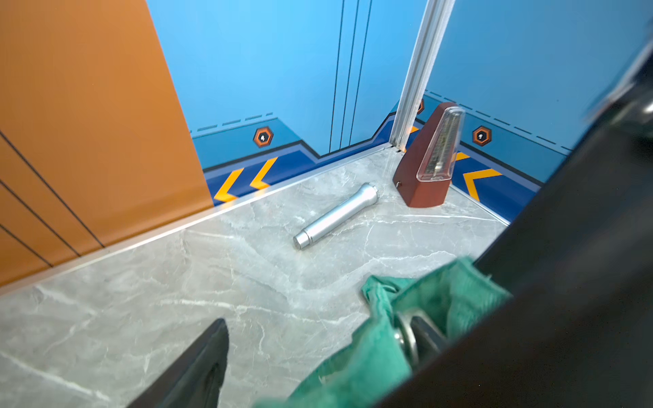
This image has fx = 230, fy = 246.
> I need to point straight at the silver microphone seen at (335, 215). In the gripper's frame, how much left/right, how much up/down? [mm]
Right: 32 millimetres, then down: 145 millimetres.
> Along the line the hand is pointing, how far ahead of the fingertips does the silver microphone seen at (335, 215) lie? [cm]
Approx. 33.4 centimetres.
